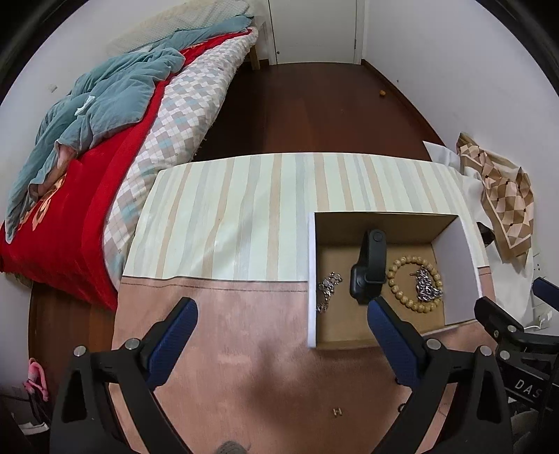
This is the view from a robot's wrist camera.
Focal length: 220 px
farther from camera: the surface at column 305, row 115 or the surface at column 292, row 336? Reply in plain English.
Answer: Out of the surface at column 305, row 115 and the surface at column 292, row 336, the one further from the camera is the surface at column 305, row 115.
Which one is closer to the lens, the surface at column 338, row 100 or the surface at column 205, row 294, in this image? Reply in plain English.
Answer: The nearer to the camera, of the surface at column 338, row 100 and the surface at column 205, row 294, is the surface at column 205, row 294.
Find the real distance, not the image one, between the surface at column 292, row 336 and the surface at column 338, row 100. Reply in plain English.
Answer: Between the surface at column 292, row 336 and the surface at column 338, row 100, the distance is 1.41 metres.
